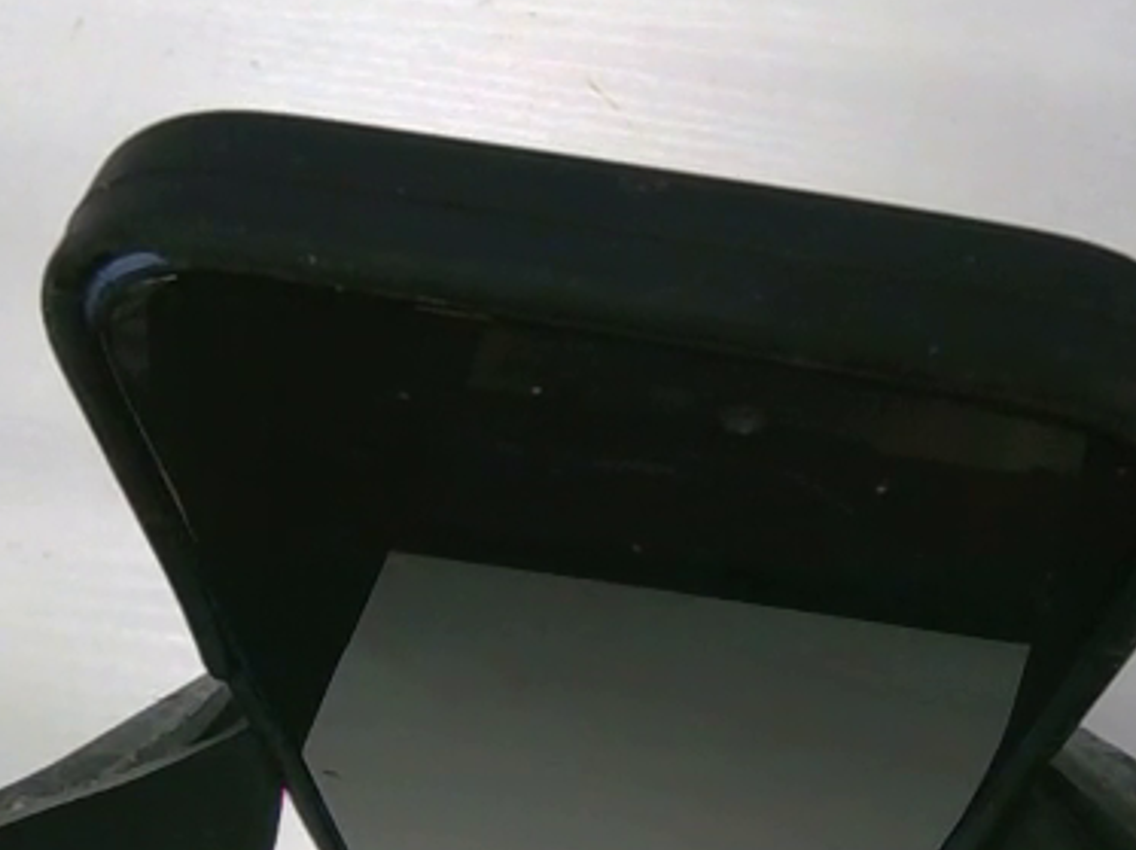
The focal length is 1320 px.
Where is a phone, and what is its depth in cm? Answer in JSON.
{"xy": [674, 485], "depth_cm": 8.4}
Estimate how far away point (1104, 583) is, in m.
0.085
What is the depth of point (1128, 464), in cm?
7.5
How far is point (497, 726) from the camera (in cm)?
12.0
